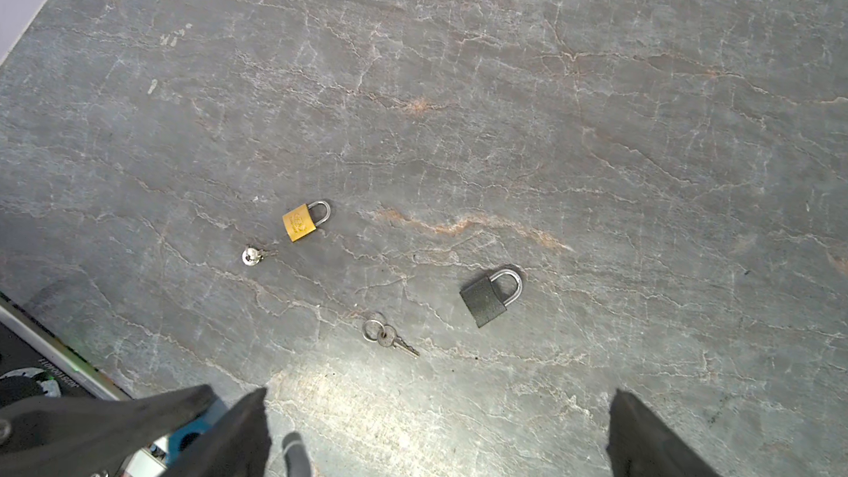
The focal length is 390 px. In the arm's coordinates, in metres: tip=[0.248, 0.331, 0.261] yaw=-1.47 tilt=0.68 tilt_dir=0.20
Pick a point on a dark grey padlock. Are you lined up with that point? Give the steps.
Dark grey padlock: at (480, 295)
Where the gripper would land, going straight down: (457, 317)
Error right in the picture ≈ 0.020 m
Error up in the picture ≈ 0.018 m
Picture right, in the arm's axes = (cos(yaw), sin(yaw)) = (cos(-1.47), sin(-1.47)) = (0.101, -0.995)
Picture up, in the arm's axes = (-sin(yaw), cos(yaw)) = (0.995, 0.101)
Move = error right * picture right + error up * picture up = 0.020 * (0.101, -0.995) + 0.018 * (0.995, 0.101) = (0.020, -0.018) m
New position = tip + move = (0.248, 0.331) + (0.020, -0.018) = (0.268, 0.313) m
Length of the move = sqrt(0.020^2 + (-0.018)^2) = 0.027 m
Lined up (within 0.02 m)? 0.027 >= 0.02, so no
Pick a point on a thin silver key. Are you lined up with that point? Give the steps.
Thin silver key: at (391, 341)
Where the gripper would land, going straight down: (457, 317)
Error right in the picture ≈ -0.057 m
Error up in the picture ≈ -0.018 m
Picture right, in the arm's axes = (cos(yaw), sin(yaw)) = (cos(-1.47), sin(-1.47)) = (0.101, -0.995)
Picture up, in the arm's axes = (-sin(yaw), cos(yaw)) = (0.995, 0.101)
Move = error right * picture right + error up * picture up = -0.057 * (0.101, -0.995) + (-0.018) * (0.995, 0.101) = (-0.024, 0.055) m
New position = tip + move = (0.248, 0.331) + (-0.024, 0.055) = (0.224, 0.386) m
Length of the move = sqrt((-0.024)^2 + 0.055^2) = 0.060 m
Lined up (within 0.02 m)? 0.060 >= 0.02, so no
